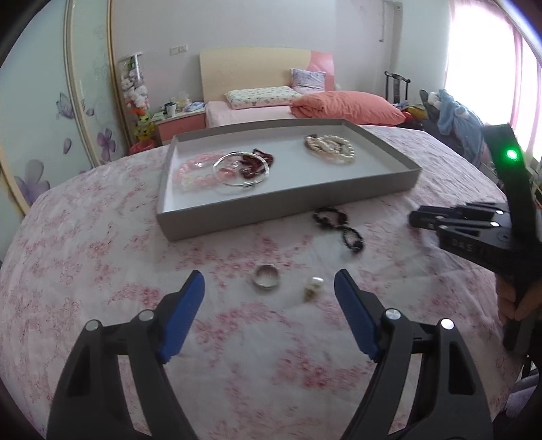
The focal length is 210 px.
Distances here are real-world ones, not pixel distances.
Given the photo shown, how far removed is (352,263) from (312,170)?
5.83 inches

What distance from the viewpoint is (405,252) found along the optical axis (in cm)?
16.9

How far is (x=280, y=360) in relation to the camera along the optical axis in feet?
0.360

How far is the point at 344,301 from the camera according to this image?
0.094 metres

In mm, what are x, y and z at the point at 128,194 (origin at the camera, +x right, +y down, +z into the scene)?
(-195, -36, 236)

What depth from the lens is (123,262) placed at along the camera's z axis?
15.9cm

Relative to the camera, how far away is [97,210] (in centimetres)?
21.3

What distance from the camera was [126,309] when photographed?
0.415 feet

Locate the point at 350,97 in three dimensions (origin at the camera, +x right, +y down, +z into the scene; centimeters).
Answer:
(50.8, -78.3, 108.8)

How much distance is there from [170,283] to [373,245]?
18.0cm

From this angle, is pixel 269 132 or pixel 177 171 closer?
pixel 177 171

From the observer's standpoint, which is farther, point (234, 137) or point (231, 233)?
point (234, 137)

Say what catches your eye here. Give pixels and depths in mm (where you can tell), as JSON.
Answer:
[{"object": "pearl earring", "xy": [315, 284], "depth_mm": 142}, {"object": "black bead bracelet", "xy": [357, 245]}, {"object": "silver ring", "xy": [267, 276]}, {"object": "grey tray", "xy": [285, 206], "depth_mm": 192}]

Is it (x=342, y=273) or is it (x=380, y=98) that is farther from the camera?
(x=380, y=98)

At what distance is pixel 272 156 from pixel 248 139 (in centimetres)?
7.5

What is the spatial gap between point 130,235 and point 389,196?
12.08 inches

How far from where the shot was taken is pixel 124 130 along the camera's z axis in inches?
62.57

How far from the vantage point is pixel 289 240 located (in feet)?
0.598
